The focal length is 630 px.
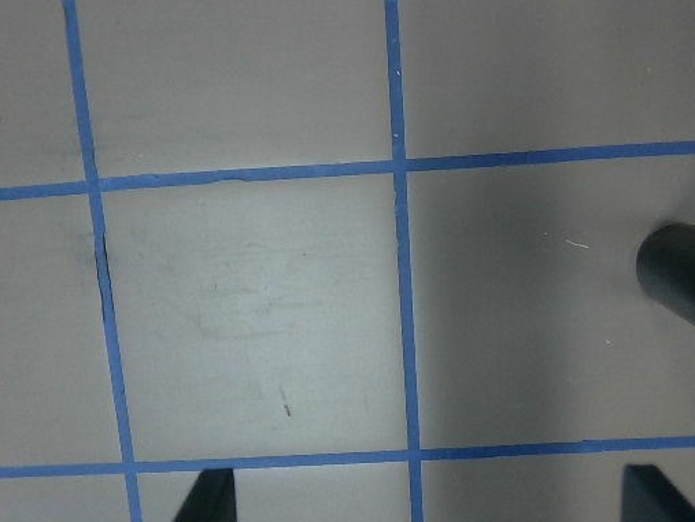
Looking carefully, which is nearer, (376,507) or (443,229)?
(443,229)

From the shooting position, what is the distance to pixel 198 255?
1.678 ft

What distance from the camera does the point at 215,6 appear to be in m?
0.476

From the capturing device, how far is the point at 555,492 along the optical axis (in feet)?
1.720

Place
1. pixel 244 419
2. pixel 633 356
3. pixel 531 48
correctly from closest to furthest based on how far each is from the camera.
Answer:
pixel 531 48 → pixel 633 356 → pixel 244 419

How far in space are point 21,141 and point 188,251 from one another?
154 mm

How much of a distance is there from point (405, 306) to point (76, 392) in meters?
0.283

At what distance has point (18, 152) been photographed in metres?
0.507

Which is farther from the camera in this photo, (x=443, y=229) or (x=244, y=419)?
(x=244, y=419)

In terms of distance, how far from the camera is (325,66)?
0.478m

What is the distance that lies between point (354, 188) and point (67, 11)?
9.97 inches

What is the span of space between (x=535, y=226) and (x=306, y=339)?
0.666ft

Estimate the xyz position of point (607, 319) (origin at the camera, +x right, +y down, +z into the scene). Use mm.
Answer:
(207, 47, 496)

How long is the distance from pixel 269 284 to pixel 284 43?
186 millimetres

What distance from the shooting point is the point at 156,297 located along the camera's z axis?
0.520 meters

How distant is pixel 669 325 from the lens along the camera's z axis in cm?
49.4

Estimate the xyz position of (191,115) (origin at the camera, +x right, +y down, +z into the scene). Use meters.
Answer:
(-0.120, -0.112, 0.492)

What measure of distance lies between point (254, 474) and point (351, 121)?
30.4 centimetres

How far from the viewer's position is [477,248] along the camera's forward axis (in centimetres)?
49.4

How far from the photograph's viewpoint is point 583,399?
509 mm

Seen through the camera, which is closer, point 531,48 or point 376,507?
point 531,48

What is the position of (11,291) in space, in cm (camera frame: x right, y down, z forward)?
(-27.2, 2.4, 52.8)

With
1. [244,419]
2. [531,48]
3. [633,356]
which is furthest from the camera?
[244,419]
